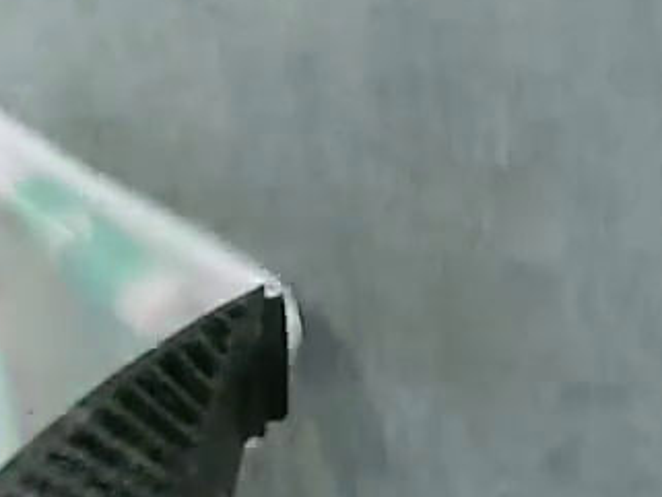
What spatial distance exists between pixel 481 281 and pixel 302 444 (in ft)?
0.23

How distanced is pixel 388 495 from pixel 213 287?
0.258 ft

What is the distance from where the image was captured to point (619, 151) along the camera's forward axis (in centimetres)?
26.8

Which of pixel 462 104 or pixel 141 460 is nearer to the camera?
pixel 141 460

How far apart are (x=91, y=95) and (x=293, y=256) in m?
0.08

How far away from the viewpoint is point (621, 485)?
0.27 meters

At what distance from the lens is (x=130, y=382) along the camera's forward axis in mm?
115

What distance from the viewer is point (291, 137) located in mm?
285

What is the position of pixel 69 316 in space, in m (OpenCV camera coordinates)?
(-0.075, 0.019, 0.271)

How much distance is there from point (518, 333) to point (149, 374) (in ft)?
0.57

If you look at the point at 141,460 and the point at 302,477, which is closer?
the point at 141,460

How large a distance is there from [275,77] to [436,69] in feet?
0.16

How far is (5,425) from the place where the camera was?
27.2 cm

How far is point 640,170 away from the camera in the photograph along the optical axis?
0.875ft

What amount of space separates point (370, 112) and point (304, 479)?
110 millimetres

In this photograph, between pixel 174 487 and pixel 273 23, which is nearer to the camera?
pixel 174 487

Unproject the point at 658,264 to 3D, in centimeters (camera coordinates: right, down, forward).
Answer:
(9.3, 0.5, 26.5)

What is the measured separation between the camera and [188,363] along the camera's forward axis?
0.12m

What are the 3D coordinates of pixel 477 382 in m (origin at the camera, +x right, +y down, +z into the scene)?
(0.042, 0.038, 0.273)

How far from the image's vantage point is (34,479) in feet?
0.32

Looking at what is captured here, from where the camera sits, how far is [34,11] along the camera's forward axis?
0.988 ft
